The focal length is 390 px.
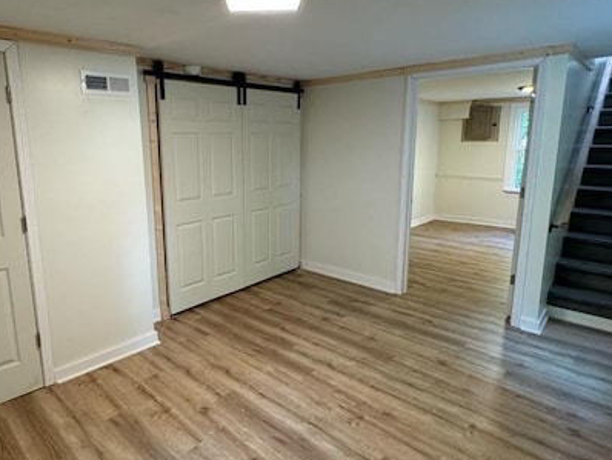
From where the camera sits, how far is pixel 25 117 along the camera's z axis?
202 centimetres

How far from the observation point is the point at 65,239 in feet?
7.61

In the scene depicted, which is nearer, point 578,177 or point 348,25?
point 348,25

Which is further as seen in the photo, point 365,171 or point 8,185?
point 365,171

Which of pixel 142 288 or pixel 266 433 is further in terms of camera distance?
pixel 142 288

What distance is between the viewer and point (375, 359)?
2.94m

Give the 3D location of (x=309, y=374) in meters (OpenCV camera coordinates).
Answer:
(-0.01, 0.96, 2.70)

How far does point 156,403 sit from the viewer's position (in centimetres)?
230

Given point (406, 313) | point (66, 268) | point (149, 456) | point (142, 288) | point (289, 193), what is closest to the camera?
point (149, 456)

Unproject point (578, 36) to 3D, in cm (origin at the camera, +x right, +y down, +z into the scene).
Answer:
(172, -126, 275)

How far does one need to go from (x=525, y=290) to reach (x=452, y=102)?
4822 millimetres

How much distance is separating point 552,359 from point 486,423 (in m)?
1.04

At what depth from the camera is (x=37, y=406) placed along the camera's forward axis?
2171 millimetres

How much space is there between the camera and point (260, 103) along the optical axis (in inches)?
153

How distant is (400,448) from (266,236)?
2.57 m

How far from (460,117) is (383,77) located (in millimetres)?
4091

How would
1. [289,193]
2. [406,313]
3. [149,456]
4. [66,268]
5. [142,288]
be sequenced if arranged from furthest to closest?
[289,193]
[406,313]
[142,288]
[66,268]
[149,456]

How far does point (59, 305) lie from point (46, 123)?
116 cm

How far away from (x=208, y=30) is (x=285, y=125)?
6.91 ft

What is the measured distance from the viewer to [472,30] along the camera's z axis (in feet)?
7.99

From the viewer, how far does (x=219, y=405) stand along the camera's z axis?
2.34m

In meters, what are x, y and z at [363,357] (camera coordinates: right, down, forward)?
(0.38, 0.91, 2.95)

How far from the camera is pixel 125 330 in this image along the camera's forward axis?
276 cm
